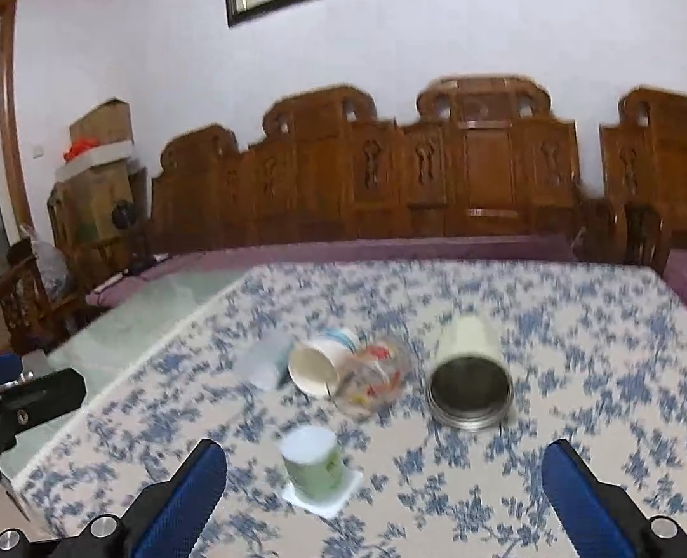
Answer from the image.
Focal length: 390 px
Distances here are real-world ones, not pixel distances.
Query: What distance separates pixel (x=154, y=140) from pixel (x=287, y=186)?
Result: 1.0m
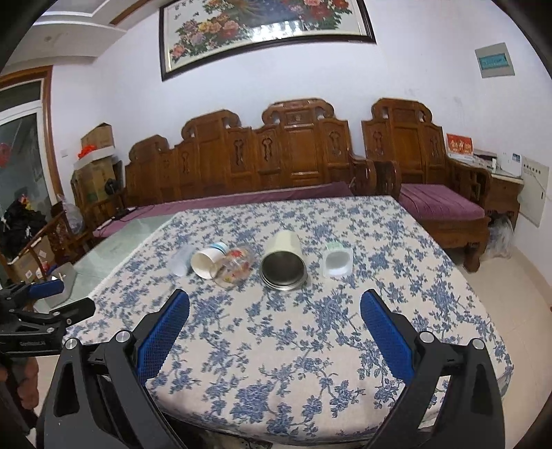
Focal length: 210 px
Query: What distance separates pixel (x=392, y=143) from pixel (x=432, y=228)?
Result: 0.8m
